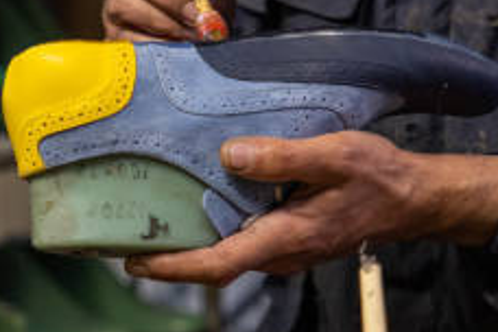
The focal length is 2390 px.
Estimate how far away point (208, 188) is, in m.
1.471
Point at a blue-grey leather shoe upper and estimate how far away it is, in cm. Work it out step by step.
Position in the image: (265, 101)
Endpoints: (12, 136), (496, 66)
Span in the image = √((496 − 12)² + (136 − 66)²) = 489 px
True span ≈ 29.8 cm
Depth = focal length × true span / span in the image = 2390 × 29.8 / 489 = 145.6 cm
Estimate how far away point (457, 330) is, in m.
1.668
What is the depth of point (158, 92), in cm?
145.2
